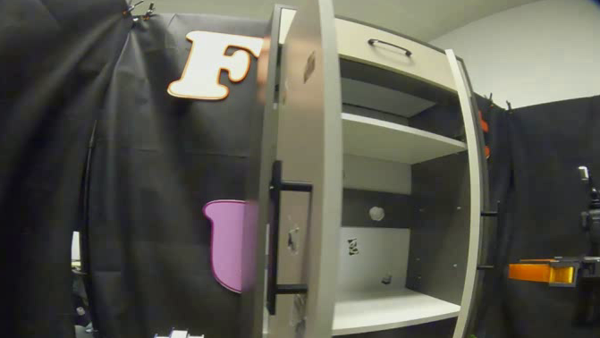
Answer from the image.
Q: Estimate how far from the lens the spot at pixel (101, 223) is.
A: The camera is separated from the spot at pixel (101, 223) by 61.0 centimeters.
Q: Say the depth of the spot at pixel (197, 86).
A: Seen from the camera, the spot at pixel (197, 86) lies at a depth of 80.1 centimeters.
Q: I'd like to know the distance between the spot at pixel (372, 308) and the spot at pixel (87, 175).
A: The direct distance between the spot at pixel (372, 308) and the spot at pixel (87, 175) works out to 82.5 centimeters.
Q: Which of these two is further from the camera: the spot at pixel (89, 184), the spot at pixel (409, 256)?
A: Out of the spot at pixel (89, 184) and the spot at pixel (409, 256), the one further from the camera is the spot at pixel (409, 256).
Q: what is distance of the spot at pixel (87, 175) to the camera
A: From the viewpoint of this photo, the spot at pixel (87, 175) is 61.0 centimeters away.
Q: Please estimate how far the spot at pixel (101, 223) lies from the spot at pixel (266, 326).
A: Measured in 3D, the distance from the spot at pixel (101, 223) to the spot at pixel (266, 326) is 53.6 centimeters.
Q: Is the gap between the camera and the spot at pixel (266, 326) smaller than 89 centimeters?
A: Yes
